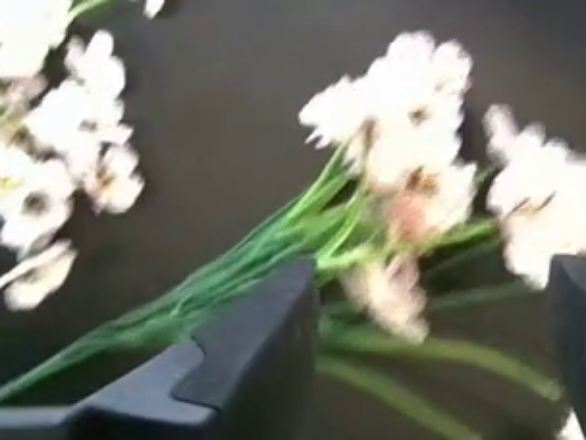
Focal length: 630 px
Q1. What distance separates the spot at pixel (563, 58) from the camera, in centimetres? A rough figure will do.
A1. 20 cm or so.

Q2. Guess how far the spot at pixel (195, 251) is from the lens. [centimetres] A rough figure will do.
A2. 28 cm, roughly.

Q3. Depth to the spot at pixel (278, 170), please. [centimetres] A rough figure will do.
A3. It's 26 cm away.

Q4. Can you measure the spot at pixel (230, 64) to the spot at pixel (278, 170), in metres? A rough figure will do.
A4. Just about 0.05 m.

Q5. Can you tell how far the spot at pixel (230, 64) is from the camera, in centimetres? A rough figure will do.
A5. Estimated at 26 cm.

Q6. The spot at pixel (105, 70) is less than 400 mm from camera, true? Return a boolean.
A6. True

